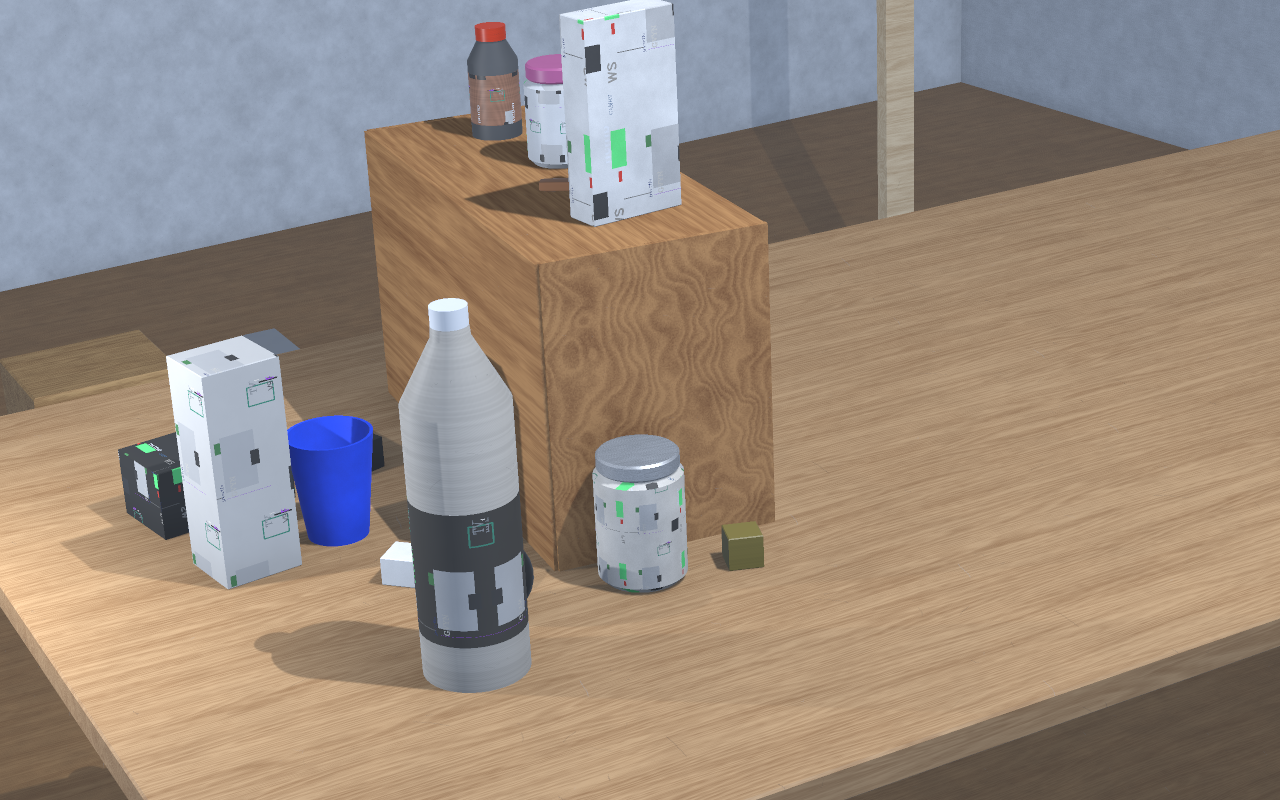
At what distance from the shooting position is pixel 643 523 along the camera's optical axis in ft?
6.357

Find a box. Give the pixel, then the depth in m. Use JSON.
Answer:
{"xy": [620, 110], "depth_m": 1.972}

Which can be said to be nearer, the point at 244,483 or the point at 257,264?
the point at 244,483

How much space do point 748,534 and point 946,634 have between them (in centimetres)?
21.0

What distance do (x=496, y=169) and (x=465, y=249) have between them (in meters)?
0.126

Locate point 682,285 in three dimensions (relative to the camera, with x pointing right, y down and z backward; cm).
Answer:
(3.6, -9.8, -196.7)

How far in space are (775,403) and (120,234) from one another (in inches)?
137.36

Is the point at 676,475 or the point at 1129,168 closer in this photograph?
the point at 676,475

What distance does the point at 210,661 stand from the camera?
1890mm

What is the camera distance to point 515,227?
6.570 feet

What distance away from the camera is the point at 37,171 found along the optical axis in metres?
5.367

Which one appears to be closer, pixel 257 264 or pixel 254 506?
pixel 254 506

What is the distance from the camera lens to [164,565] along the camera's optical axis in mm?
2061

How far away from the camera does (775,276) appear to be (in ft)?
8.885

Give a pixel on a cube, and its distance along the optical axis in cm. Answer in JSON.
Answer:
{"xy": [742, 546], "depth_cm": 199.2}

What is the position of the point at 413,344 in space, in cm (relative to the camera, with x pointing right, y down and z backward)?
(-22.6, -5.5, -229.8)

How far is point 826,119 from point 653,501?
4.650 m

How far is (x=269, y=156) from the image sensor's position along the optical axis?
18.602ft

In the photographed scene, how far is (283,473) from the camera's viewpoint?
6.592ft
